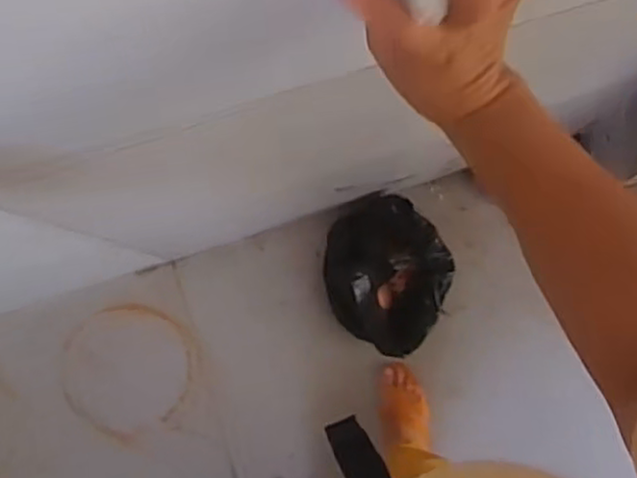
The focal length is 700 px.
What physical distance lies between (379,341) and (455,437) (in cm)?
23.0

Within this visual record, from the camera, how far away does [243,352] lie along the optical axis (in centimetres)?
131.1

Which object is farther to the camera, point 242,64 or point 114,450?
point 114,450

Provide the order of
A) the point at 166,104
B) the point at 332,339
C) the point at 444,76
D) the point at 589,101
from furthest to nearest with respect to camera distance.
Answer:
1. the point at 332,339
2. the point at 589,101
3. the point at 166,104
4. the point at 444,76

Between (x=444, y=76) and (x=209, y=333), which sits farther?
(x=209, y=333)

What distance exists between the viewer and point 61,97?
1.777 ft

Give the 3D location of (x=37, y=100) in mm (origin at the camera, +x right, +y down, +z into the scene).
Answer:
(-205, -102, 532)

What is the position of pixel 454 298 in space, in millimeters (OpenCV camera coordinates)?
(255, 111, 1290)

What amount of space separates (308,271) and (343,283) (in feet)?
0.296

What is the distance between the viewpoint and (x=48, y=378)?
1305 mm

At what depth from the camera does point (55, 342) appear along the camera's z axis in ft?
4.258

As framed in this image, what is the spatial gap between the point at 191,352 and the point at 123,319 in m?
0.135

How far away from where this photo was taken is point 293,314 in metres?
1.305

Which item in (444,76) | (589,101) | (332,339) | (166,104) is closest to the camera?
(444,76)

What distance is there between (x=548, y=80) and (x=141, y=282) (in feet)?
2.642

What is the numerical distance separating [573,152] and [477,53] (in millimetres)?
78

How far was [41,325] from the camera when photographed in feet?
4.257

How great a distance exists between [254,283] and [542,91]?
0.622m

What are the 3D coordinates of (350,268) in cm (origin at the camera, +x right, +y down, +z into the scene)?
(6.0, 5.3, 124.7)

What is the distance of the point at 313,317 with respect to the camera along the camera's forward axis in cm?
130.0

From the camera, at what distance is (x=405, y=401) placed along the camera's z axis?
1267 millimetres

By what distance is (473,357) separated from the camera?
4.183 feet

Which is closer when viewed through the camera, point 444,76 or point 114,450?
point 444,76
